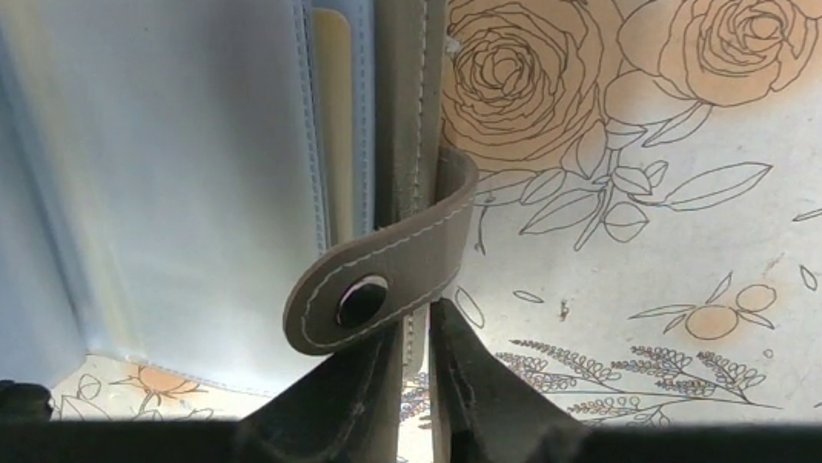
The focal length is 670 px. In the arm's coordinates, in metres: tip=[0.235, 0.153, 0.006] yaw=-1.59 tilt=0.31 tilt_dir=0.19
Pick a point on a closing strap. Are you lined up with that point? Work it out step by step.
Closing strap: at (386, 271)
Where the gripper would land: (416, 299)
Offset right in the picture: about -0.002 m
Offset up in the picture: about 0.032 m
Picture right, in the arm's axes = (cos(yaw), sin(yaw)) = (cos(-1.59), sin(-1.59)) = (-0.019, -1.000)
Picture up, in the arm's axes = (-sin(yaw), cos(yaw)) = (1.000, -0.019)
Move = offset right * picture right + offset up * picture up = -0.002 * (-0.019, -1.000) + 0.032 * (1.000, -0.019) = (0.032, 0.001) m
New position = tip + move = (0.235, 0.153) + (0.032, 0.001) = (0.267, 0.154) m
Length of the move = sqrt(0.032^2 + 0.001^2) = 0.032 m
Lined up (within 0.02 m)? 0.032 >= 0.02, so no
